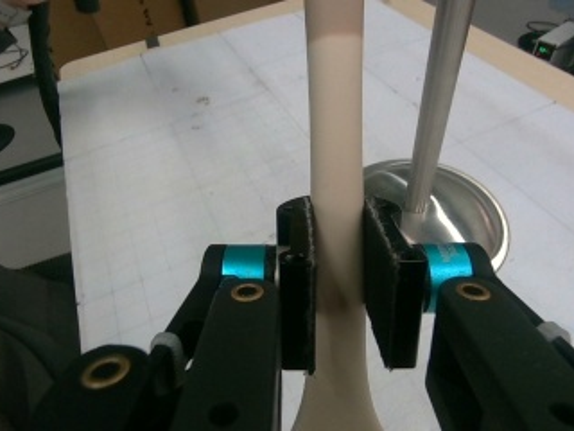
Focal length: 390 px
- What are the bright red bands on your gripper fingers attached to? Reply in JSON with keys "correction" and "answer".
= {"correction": "The bands are teal, not red.", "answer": "They are on the black finger parts, one on each side of the gripper."}
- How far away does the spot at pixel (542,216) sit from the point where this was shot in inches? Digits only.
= 12.4
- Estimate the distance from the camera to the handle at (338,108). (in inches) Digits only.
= 3.2
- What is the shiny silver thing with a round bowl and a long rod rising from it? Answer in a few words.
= A metal ladle
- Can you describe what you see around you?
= My black gripper jaws are closed around a long, pale beige utensil held upright in front of me. Just behind it to the right is a shiny metal utensil with a round, shallow bowl and a long handle. They are above a white tabletop marked with faint lines, with brown cardboard in the background.
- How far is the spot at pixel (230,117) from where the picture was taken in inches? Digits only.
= 17.9
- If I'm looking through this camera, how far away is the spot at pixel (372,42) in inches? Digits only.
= 21.3
